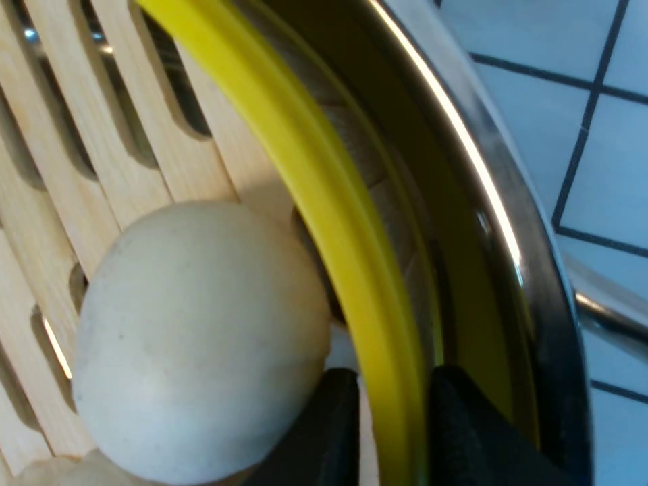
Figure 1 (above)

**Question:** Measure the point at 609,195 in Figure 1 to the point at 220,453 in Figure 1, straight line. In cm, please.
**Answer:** Looks like 12.2 centimetres.

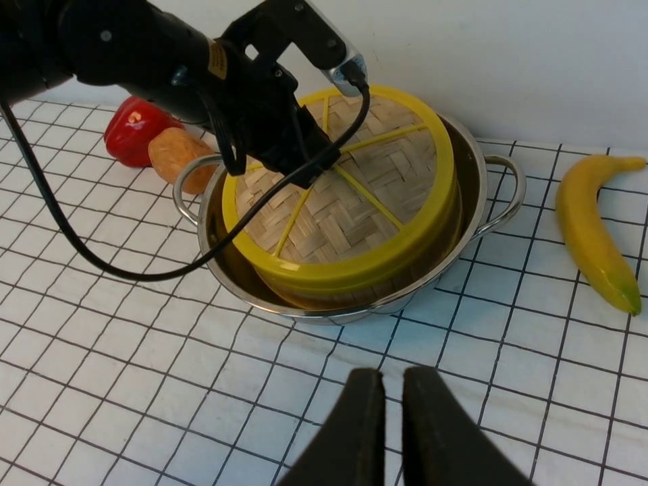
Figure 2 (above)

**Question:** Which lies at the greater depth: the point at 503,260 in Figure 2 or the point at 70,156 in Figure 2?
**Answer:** Looks like the point at 70,156 in Figure 2.

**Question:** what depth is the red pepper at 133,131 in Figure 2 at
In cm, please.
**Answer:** Around 76.0 centimetres.

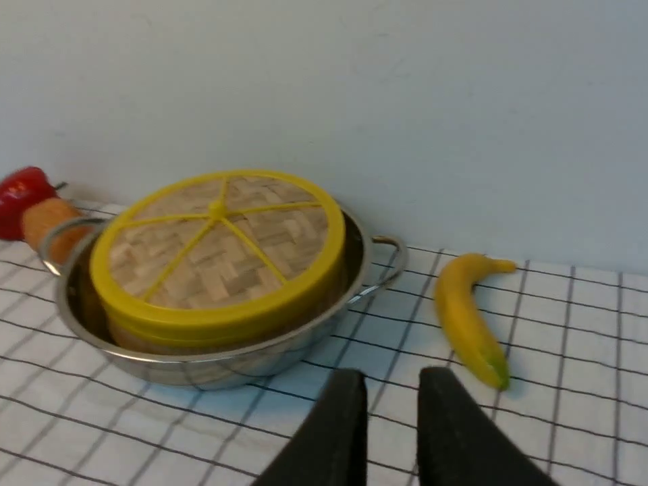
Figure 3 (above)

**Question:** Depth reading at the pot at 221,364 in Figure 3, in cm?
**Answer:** That's 47.5 centimetres.

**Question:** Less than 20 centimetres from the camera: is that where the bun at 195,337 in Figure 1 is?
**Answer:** yes

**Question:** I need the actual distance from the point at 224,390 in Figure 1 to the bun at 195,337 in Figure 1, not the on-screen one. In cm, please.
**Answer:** That's roughly 1.0 centimetres.

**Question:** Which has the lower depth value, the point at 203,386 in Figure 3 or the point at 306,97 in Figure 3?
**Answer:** The point at 203,386 in Figure 3 is nearer.

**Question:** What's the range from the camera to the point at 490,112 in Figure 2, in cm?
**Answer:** Roughly 65.5 centimetres from the viewpoint.

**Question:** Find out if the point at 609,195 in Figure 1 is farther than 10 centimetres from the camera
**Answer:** yes

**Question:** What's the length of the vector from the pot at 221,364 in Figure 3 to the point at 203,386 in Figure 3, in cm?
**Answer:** It's about 5.0 centimetres.

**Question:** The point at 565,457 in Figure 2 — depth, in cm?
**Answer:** It's 45.5 centimetres away.

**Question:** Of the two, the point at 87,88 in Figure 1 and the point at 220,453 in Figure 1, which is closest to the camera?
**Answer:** I'd say the point at 220,453 in Figure 1.

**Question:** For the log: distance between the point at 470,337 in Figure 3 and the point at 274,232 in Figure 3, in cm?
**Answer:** It comes to 19.7 centimetres.

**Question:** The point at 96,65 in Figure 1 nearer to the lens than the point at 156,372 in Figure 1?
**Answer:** no

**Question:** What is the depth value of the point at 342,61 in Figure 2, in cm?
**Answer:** It's roughly 44.9 centimetres from the lens.

